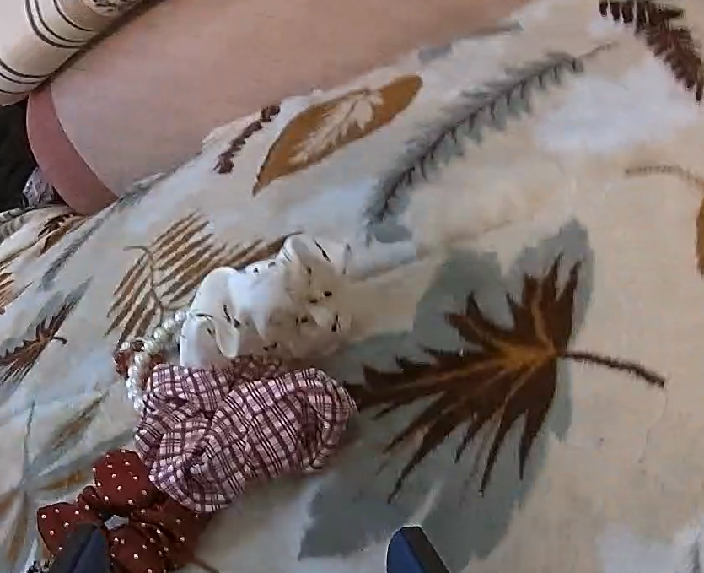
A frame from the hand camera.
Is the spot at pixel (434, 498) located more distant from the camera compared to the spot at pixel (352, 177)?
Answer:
No.
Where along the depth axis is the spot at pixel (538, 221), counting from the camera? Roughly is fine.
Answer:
237 millimeters.
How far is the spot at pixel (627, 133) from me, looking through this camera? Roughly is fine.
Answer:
250 millimeters.
